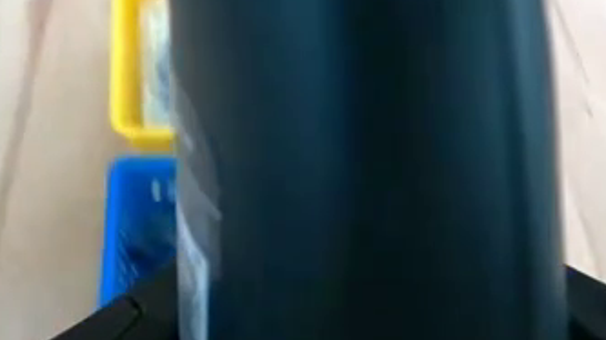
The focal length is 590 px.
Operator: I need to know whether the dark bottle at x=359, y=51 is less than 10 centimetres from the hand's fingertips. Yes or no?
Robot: Yes
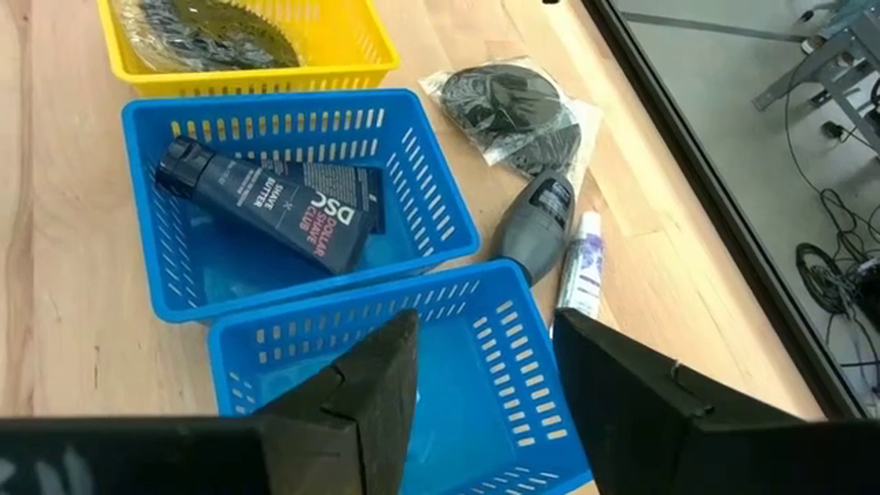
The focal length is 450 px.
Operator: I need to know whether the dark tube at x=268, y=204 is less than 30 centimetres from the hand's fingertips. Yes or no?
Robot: Yes
